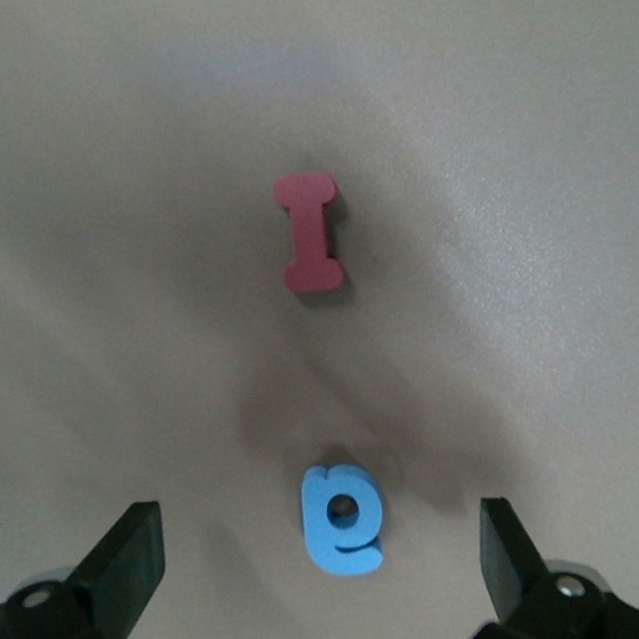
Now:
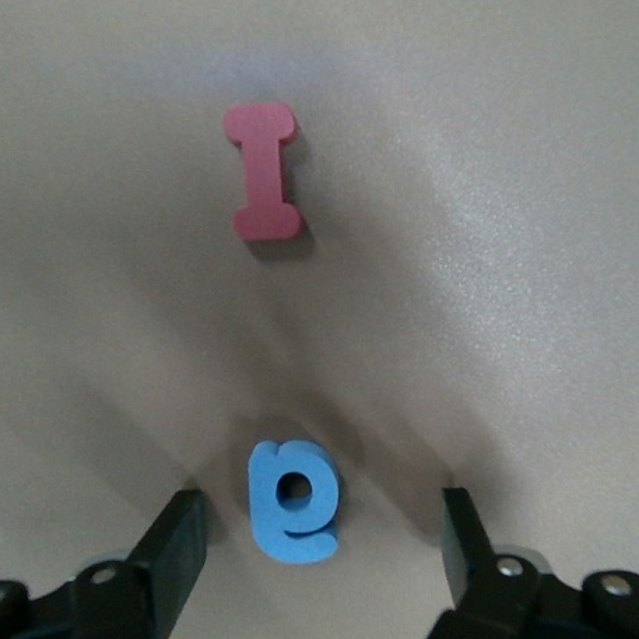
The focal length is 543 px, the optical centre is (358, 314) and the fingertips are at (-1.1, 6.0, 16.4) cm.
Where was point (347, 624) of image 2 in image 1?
[392, 628]
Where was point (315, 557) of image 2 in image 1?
[363, 569]
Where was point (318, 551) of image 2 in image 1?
[365, 564]
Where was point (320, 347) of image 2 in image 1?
[362, 381]
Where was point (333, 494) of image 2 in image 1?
[378, 513]
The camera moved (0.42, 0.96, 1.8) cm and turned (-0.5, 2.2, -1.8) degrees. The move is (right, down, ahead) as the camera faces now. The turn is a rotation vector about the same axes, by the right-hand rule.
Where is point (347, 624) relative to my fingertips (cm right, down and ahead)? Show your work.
In image 1: (392, 628)
Lens distortion: small
With the camera's turn undone = (392, 628) rotated by (0.5, -2.2, 1.8) degrees = (361, 622)
Shift in x = 361 − 347 = 14 px
Pixels from centre = 361 − 358 = 3 px
Depth = (focal length × move right − pixels from centre × move ahead) / shift = (543 × 0.42 − 3 × 1.8) / 14 = (228.06 − 5.4) / 14 = 222.66 / 14 = 15.9 cm
Right of the camera = (x − centre x) × depth / focal length = (347 − 358) × 15.9 / 543 = -0.3 cm
Down from the camera = (y − centre y) × depth / focal length = (624 − 314) × 15.9 / 543 = 9.1 cm
From the fingertips = (right, down, depth) − fingertips = (-0.3, 9.1, 15.9) − (-1.1, 6.0, 16.4) = (0.8, 3.1, -0.5) cm
Is that point where the fingertips would close? no
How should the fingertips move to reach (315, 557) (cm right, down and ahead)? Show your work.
In image 1: (363, 569)
Lens distortion: small
With the camera's turn undone = (363, 569) rotated by (0.5, -2.2, 1.8) degrees = (334, 563)
Shift in x = 334 − 315 = 19 px
Pixels from centre = 334 − 358 = -24 px
Depth = (focal length × move right − pixels from centre × move ahead) / shift = (543 × 0.42 − (-24) × 1.8) / 19 = (228.06 − (-43.2)) / 19 = 271.26 / 19 = 14.3 cm
Right of the camera = (x − centre x) × depth / focal length = (315 − 358) × 14.3 / 543 = -1.1 cm
Down from the camera = (y − centre y) × depth / focal length = (557 − 314) × 14.3 / 543 = 6.4 cm
From the fingertips = (right, down, depth) − fingertips = (-1.1, 6.4, 14.3) − (-1.1, 6.0, 16.4) = (0.0, 0.4, -2.1) cm
Is that point where the fingertips would close? yes
